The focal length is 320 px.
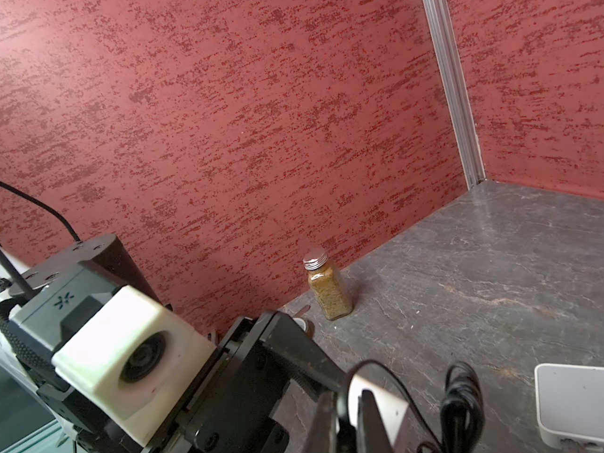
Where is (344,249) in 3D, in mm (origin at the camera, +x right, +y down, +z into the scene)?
(105, 51, 755)

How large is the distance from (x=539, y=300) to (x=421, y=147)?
44.9 cm

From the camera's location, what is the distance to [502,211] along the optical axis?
58.6cm

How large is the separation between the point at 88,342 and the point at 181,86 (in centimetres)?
58.2

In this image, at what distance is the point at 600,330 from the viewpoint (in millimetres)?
314

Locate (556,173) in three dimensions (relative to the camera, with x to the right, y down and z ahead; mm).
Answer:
(505, -98, 569)

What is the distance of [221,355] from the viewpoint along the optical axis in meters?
0.183

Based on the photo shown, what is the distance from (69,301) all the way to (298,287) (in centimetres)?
64.2

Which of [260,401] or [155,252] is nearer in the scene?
[260,401]

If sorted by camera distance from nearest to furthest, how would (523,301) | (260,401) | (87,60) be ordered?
(260,401)
(523,301)
(87,60)

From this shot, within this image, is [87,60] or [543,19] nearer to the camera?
[543,19]

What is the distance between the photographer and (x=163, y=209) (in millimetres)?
647

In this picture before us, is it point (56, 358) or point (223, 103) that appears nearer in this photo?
point (56, 358)

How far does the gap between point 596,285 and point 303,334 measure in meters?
0.418

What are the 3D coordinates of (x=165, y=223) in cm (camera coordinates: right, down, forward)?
(-25.8, -0.6, 65.4)

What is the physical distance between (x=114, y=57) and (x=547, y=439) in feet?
2.489

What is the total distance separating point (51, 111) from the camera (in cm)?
57.7

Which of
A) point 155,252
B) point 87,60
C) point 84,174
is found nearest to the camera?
point 87,60

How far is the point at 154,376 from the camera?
12.8cm

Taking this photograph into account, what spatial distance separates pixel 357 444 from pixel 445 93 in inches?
31.72

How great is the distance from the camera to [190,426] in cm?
15.8

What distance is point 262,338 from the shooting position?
0.582ft

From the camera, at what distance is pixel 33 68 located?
1.833 ft
